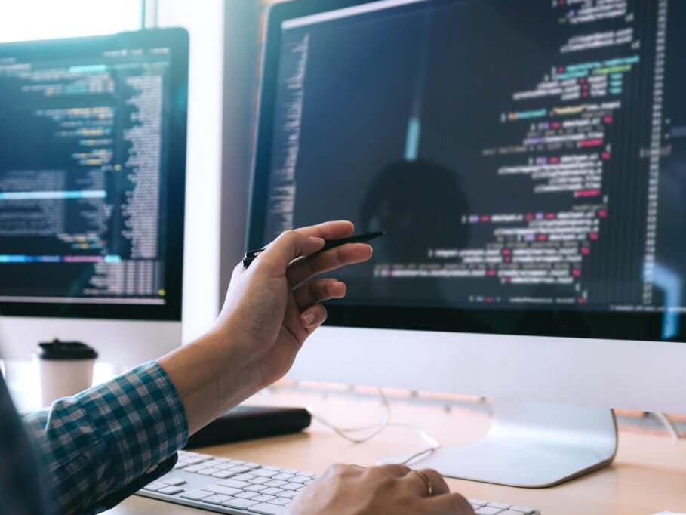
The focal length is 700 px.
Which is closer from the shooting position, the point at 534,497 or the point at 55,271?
the point at 534,497

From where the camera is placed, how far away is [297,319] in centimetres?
77

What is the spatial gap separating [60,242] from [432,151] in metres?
0.62

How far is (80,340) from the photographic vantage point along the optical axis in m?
1.11

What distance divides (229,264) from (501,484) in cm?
74

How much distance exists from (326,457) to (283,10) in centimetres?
62

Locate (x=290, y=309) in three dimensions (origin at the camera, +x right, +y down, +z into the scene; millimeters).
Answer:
(-57, 57, 772)

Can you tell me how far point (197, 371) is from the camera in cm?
66

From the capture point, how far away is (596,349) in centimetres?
73

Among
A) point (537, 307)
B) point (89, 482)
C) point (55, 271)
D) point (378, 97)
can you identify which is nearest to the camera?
point (89, 482)

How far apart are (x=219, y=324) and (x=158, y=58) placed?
22.0 inches

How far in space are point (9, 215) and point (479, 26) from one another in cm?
79

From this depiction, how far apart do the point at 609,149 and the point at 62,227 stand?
0.81 meters

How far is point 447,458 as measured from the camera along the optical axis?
79 centimetres

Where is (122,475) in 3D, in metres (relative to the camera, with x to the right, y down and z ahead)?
(-0.19, 0.19, 0.60)

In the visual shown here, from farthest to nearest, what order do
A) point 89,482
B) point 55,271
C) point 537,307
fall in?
point 55,271 → point 537,307 → point 89,482

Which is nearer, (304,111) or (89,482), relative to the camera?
(89,482)

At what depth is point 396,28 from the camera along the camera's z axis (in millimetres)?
900

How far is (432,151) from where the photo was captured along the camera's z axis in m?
0.86

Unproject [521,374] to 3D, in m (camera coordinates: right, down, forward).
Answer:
(0.20, 0.13, 0.77)

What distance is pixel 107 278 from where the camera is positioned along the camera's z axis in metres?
1.08

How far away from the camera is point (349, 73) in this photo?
3.06ft

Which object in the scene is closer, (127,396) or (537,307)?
(127,396)
